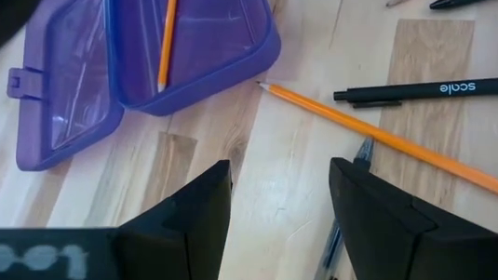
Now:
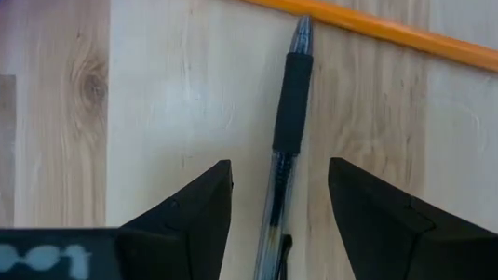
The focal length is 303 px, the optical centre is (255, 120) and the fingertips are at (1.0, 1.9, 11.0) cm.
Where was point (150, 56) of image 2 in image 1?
[272, 143]
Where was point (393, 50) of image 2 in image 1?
[429, 169]
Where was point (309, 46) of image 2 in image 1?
[369, 156]
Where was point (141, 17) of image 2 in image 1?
[271, 121]
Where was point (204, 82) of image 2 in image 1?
[300, 164]
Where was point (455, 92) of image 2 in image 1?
[477, 208]
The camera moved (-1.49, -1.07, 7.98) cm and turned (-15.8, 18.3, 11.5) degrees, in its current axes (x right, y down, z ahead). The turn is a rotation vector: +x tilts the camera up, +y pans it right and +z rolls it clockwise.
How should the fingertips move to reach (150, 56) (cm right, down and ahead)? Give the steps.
Same point in image 1: (272, 143)
Lens distortion: small
With the camera's turn undone = (272, 143) rotated by (15.8, -18.3, -11.5) degrees = (168, 64)
Disparity in x = 168 − 150 = 18 px
Pixels from centre = 168 − 255 = -87 px
Depth = (focal length × move right − pixels from centre × move ahead) / disparity = (303 × (-1.49) − (-87) × 7.98) / 18 = (-451.47 − (-694.26)) / 18 = 242.79 / 18 = 13.5 cm
Right of the camera = (x − centre x) × depth / focal length = (150 − 255) × 13.5 / 303 = -4.7 cm
Down from the camera = (y − centre y) × depth / focal length = (56 − 120) × 13.5 / 303 = -2.9 cm
Offset = (right, down, depth) − fingertips = (-4.7, -2.9, 13.5) − (1.0, 1.9, 11.0) = (-5.7, -4.8, 2.5) cm
Between the fingers? no
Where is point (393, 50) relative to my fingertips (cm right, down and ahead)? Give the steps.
Same point in image 1: (429, 169)
Lens distortion: small
With the camera's turn undone = (429, 169) rotated by (15.8, -18.3, -11.5) degrees = (315, 61)
Disparity in x = 315 − 393 = -78 px
Pixels from centre = 315 − 255 = 60 px
Depth = (focal length × move right − pixels from centre × move ahead) / disparity = (303 × (-1.49) − 60 × 7.98) / (-78) = (-451.47 − 478.8) / (-78) = -930.27 / (-78) = 11.9 cm
Right of the camera = (x − centre x) × depth / focal length = (393 − 255) × 11.9 / 303 = 5.4 cm
Down from the camera = (y − centre y) × depth / focal length = (50 − 120) × 11.9 / 303 = -2.7 cm
Offset = (right, down, depth) − fingertips = (5.4, -2.7, 11.9) − (1.0, 1.9, 11.0) = (4.4, -4.6, 0.9) cm
Between the fingers? no
